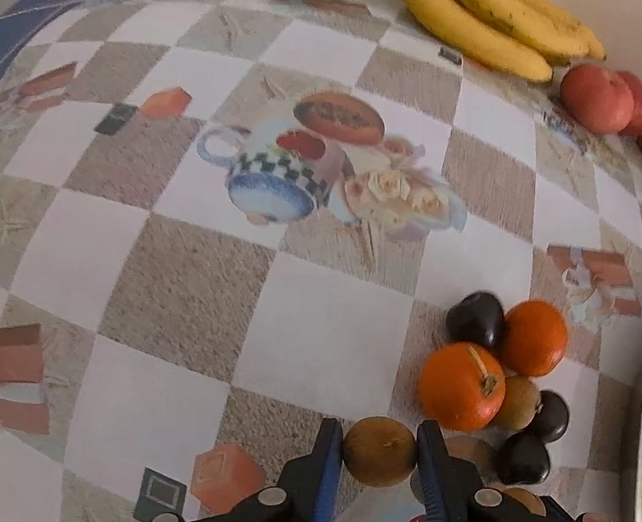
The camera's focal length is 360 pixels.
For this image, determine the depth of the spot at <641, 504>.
The spot at <641, 504> has a depth from the camera of 9.9 centimetres.

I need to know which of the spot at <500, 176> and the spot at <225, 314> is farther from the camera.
Of the spot at <500, 176> and the spot at <225, 314>, the camera is farther from the spot at <500, 176>.

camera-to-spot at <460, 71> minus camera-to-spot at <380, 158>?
The spot at <460, 71> sits deeper in the scene than the spot at <380, 158>, by 4.9 centimetres.

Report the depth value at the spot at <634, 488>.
The distance between the lens and the spot at <634, 488> is 11.1 centimetres.

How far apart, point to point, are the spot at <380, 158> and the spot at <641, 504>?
The actual distance between the spot at <380, 158> and the spot at <641, 504> is close to 24.4 centimetres.

